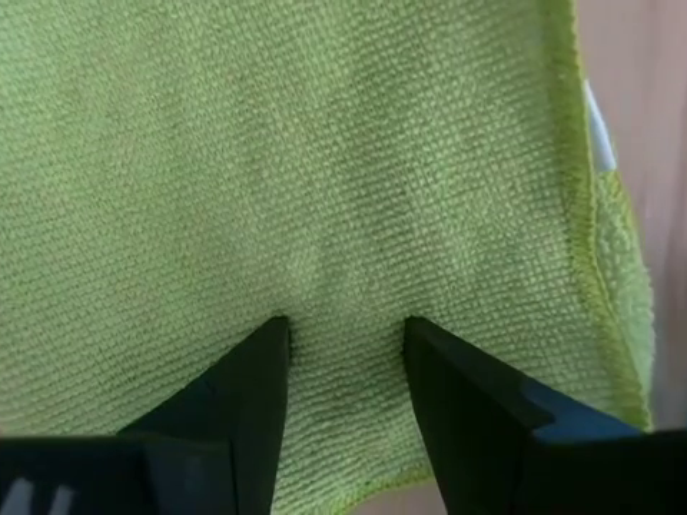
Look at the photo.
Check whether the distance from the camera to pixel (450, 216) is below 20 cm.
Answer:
Yes
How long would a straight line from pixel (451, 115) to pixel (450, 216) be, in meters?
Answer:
The distance from pixel (451, 115) to pixel (450, 216) is 0.021 m.
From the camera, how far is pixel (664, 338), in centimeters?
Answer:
Relative to the camera, pixel (664, 338) sits at a depth of 11.7 cm.
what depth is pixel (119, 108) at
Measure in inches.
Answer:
The distance from the camera to pixel (119, 108) is 3.4 in.
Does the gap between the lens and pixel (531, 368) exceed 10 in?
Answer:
No
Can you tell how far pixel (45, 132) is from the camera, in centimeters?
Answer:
The estimated depth of pixel (45, 132) from the camera is 8.6 cm.
